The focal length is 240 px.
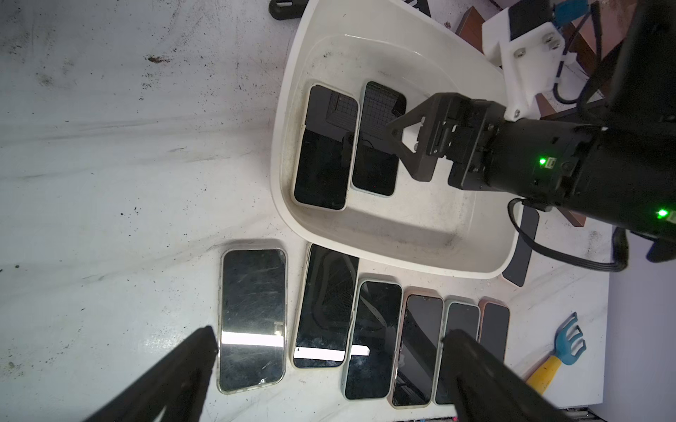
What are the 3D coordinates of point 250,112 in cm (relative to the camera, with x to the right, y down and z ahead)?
(-10.0, -10.9, 29.0)

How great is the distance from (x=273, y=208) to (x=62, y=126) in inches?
8.35

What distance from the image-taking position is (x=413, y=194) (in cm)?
37.1

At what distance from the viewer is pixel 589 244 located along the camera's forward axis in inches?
21.80

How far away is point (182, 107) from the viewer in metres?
0.264

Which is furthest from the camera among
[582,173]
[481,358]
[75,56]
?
[75,56]

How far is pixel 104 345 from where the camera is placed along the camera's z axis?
23.3 centimetres

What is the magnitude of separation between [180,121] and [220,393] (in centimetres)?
29.0

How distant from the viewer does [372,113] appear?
346 millimetres

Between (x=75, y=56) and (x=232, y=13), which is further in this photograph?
(x=232, y=13)

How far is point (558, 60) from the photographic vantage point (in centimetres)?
19.1

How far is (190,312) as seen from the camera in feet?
0.855

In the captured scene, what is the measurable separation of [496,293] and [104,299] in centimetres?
56.7

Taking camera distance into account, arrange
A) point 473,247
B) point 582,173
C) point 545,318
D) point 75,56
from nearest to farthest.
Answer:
point 582,173
point 75,56
point 473,247
point 545,318

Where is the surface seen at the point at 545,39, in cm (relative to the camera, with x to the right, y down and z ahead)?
(16.7, -12.3, 18.5)

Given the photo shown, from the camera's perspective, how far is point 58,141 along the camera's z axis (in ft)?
0.743

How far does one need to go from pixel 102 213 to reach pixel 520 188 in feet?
1.250

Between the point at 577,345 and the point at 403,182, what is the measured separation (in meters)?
0.538

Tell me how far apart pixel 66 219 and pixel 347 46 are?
36.1cm

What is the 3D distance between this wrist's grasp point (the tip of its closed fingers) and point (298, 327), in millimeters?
221

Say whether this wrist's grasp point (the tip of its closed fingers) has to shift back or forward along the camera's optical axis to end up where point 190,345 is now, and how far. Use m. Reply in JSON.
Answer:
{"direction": "back", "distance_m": 0.017}

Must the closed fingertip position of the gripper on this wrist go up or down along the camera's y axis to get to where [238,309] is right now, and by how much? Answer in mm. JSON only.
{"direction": "down", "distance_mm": 60}

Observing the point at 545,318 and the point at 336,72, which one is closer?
the point at 336,72

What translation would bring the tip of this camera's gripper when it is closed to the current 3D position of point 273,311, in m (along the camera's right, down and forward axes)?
(-0.071, 0.067, 0.192)

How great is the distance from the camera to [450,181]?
209mm

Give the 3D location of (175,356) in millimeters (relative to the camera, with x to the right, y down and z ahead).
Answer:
(-49, 44, 74)

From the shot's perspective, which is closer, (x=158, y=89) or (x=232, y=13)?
(x=158, y=89)
